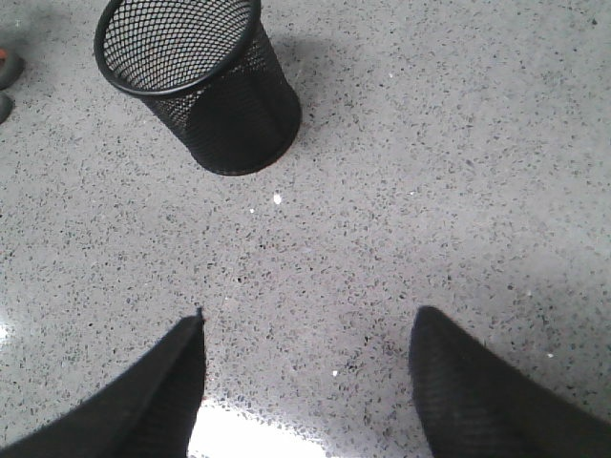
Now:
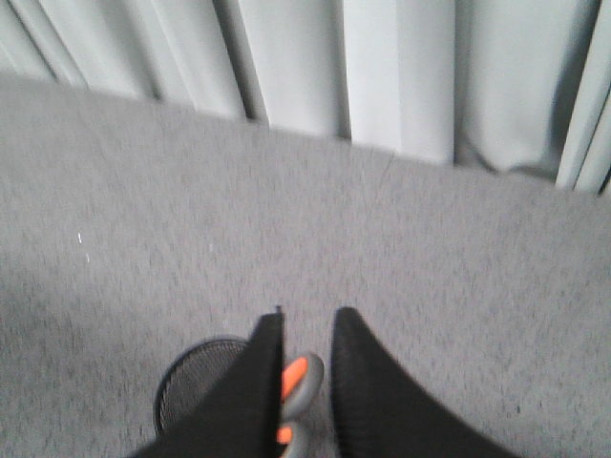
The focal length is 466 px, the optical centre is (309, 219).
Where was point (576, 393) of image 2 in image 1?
out of view
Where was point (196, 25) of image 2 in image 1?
out of view
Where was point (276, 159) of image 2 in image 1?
out of view
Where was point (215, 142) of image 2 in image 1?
out of view
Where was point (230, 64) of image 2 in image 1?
out of view
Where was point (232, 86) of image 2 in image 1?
out of view
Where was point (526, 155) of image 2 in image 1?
out of view
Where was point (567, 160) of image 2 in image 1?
out of view
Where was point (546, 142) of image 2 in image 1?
out of view
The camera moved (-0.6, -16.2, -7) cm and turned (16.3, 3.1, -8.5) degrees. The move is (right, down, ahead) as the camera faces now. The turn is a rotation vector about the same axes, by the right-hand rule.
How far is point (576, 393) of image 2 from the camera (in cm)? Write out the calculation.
In image 1: out of view, so can't triangulate
Depth by eye ≈ 39.0 cm
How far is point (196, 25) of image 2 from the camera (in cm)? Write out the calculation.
In image 1: out of view, so can't triangulate
Depth by eye ≈ 54.9 cm
